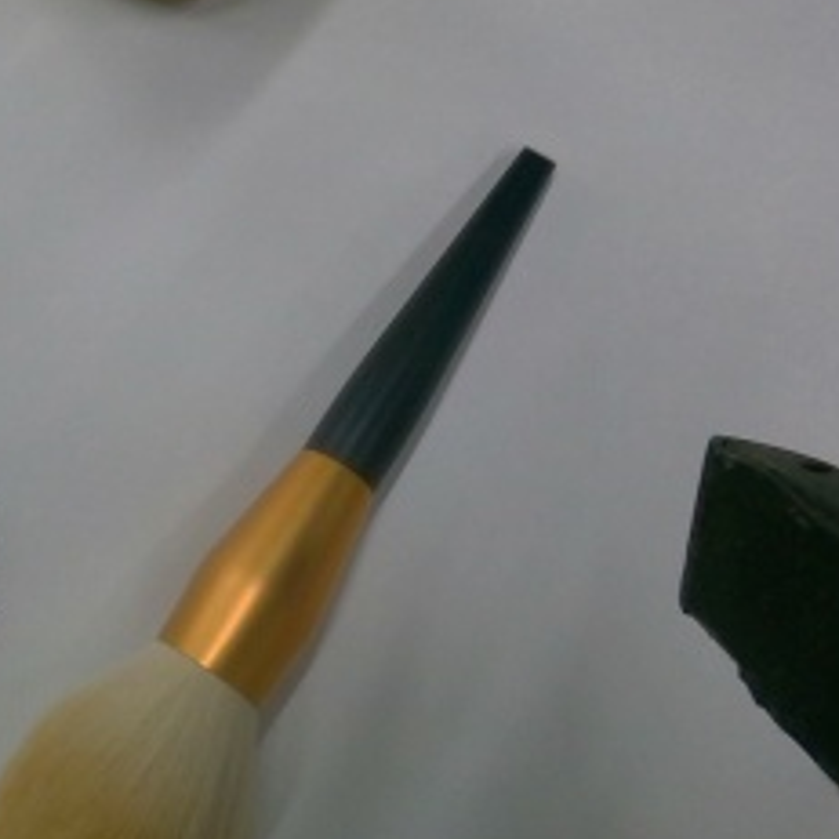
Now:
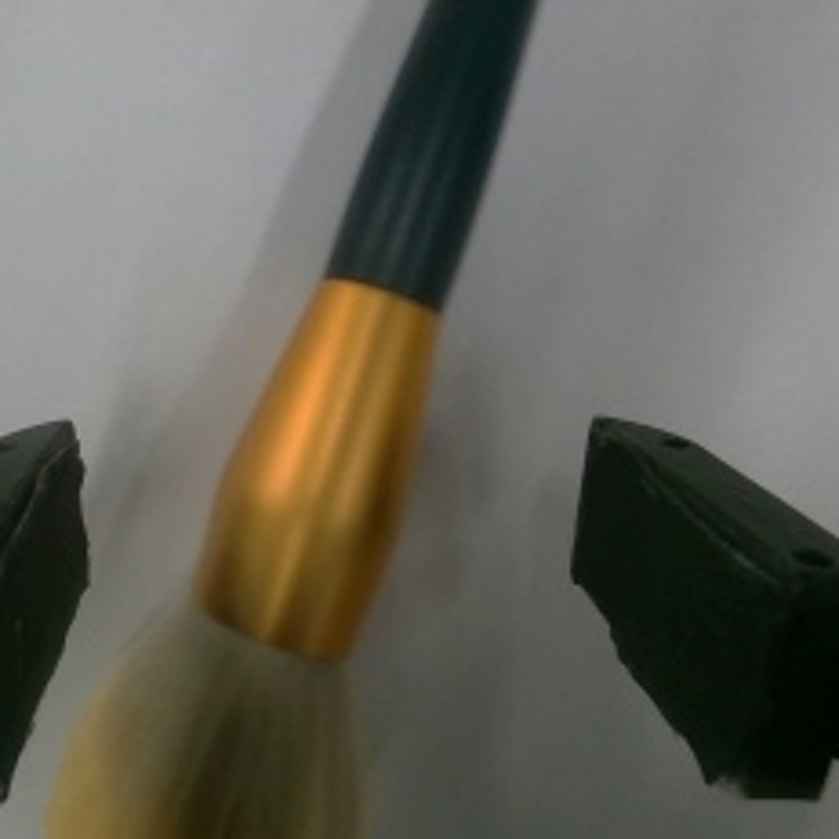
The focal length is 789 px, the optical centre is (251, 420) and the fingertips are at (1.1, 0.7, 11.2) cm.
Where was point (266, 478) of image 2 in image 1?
[235, 556]
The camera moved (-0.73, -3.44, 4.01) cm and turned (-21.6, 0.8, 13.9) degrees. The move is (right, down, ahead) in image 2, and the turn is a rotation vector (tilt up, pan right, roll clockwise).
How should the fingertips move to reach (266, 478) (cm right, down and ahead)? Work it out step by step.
In image 1: (235, 556)
Lens distortion: small
Corrected for the turn = (235, 556) rotated by (21.6, -0.8, -13.9) degrees = (221, 259)
Shift in y = 259 - 478 = -219 px
Pixels from centre = 259 - 420 = -161 px
Depth = (focal length * move down - pixels from centre * move ahead) / shift = (789 * (-3.44) - (-161) * 4.01) / (-219) = (-2714.16 - (-645.61)) / (-219) = -2068.55 / (-219) = 9.4 cm
Right of the camera = (x - centre x) * depth / focal length = (266 - 251) * 9.4 / 789 = 0.2 cm
Down from the camera = (y - centre y) * depth / focal length = (478 - 420) * 9.4 / 789 = 0.7 cm
Offset = (right, down, depth) - fingertips = (0.2, 0.7, 9.4) - (1.1, 0.7, 11.2) = (-0.9, 0.0, -1.8) cm
If I closed now, would that point be between the fingertips? yes
